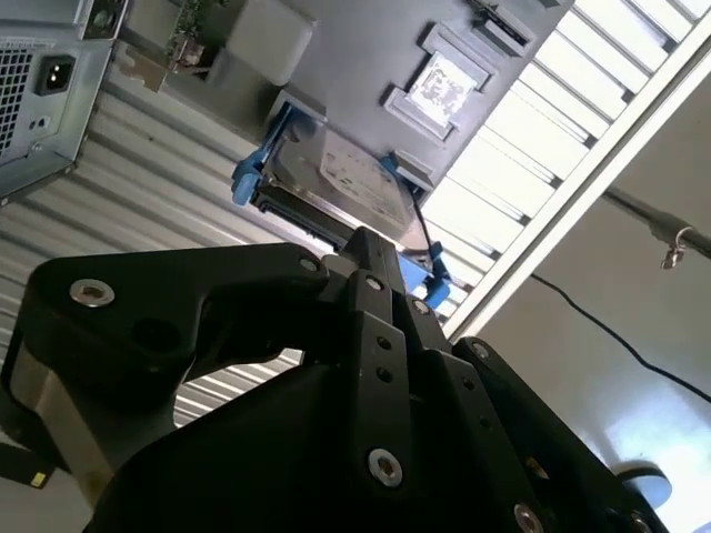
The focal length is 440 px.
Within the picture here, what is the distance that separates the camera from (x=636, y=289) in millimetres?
1363

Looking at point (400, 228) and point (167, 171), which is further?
point (167, 171)

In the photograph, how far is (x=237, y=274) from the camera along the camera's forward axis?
3.57 inches

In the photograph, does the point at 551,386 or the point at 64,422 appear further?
the point at 551,386

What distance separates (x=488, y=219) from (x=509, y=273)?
6.1 cm

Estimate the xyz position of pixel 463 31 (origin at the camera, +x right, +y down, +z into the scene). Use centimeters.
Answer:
(7.5, -16.1, 30.0)

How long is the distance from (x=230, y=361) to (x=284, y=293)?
0.020 m

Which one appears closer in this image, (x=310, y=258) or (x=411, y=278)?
(x=310, y=258)

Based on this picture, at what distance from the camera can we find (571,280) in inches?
52.63

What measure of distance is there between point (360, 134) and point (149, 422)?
292 millimetres

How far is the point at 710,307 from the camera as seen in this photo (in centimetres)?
141.2

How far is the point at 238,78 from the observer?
0.311m

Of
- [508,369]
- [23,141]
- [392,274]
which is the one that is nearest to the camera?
[508,369]

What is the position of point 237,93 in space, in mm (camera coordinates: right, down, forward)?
(-85, -125, 317)

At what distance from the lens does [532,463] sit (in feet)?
0.292

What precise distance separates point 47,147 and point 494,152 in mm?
335

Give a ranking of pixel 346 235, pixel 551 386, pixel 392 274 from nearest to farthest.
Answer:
pixel 392 274 → pixel 346 235 → pixel 551 386

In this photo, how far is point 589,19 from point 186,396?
0.485 meters

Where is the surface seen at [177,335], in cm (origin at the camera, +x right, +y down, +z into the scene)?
(-2.9, 1.1, 7.2)

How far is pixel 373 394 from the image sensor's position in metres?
0.074

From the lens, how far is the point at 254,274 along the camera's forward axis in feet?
0.306

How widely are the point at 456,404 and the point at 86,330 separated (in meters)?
0.063

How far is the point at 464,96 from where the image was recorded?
12.27 inches
